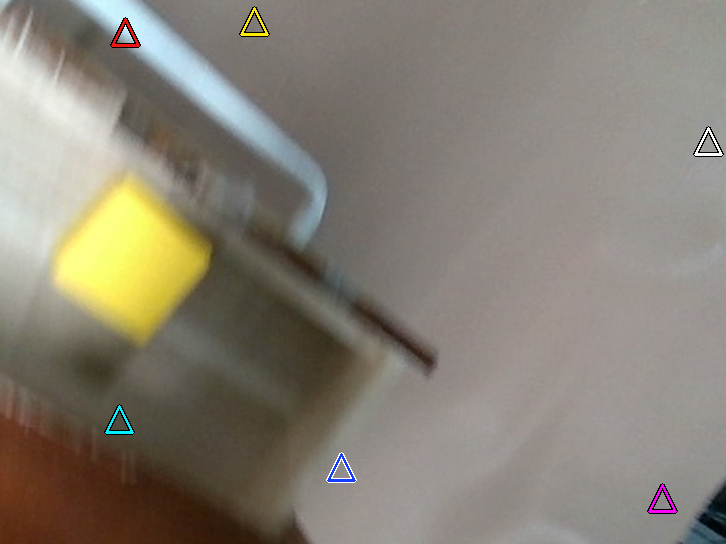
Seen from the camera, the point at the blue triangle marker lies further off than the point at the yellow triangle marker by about 0.107 metres.
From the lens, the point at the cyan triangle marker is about 0.348 metres away.
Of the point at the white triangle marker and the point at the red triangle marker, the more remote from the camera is the point at the white triangle marker.
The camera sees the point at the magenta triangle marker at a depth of 0.738 metres.
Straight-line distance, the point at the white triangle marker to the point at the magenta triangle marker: 0.353 metres.
